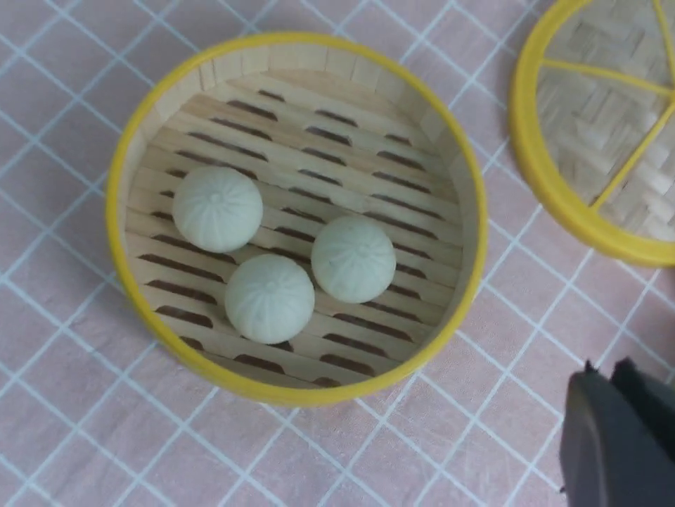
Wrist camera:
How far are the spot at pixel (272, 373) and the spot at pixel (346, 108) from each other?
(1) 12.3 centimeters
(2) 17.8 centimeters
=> (2)
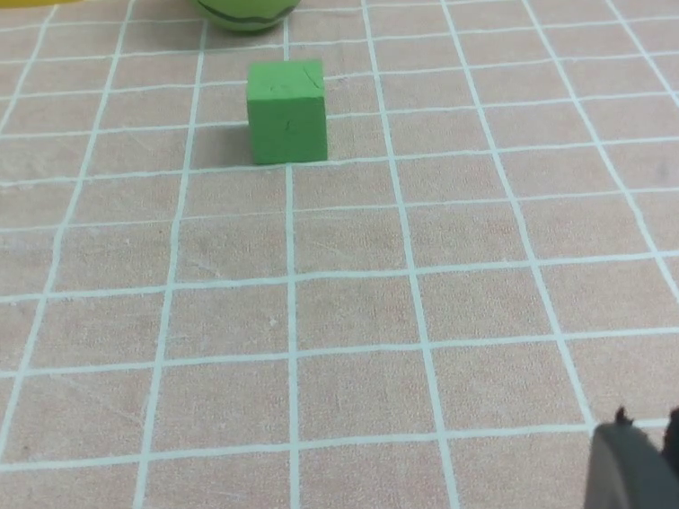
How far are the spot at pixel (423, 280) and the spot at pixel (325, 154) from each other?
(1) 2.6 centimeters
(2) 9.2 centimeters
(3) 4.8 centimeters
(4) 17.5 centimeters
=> (2)
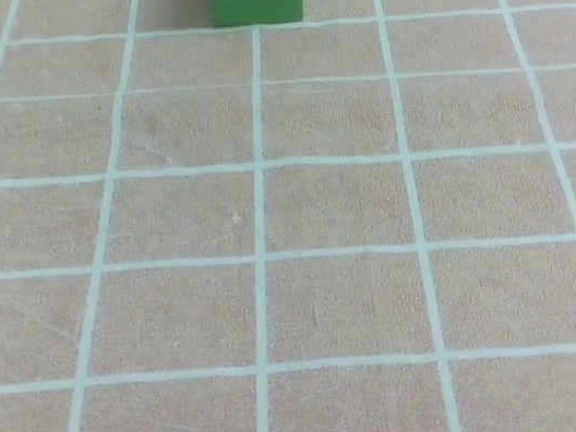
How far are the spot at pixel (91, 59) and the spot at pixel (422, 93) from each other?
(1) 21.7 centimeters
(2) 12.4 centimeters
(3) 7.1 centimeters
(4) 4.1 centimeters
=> (2)
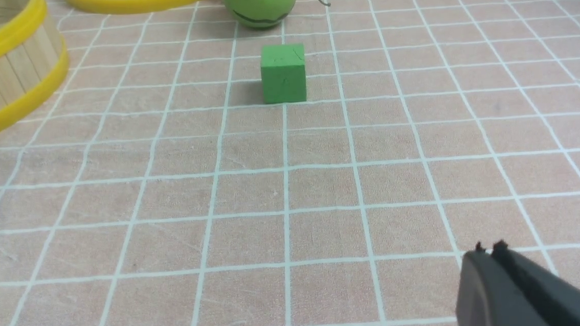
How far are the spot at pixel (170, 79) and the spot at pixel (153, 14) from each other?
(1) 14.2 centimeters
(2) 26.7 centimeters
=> (1)
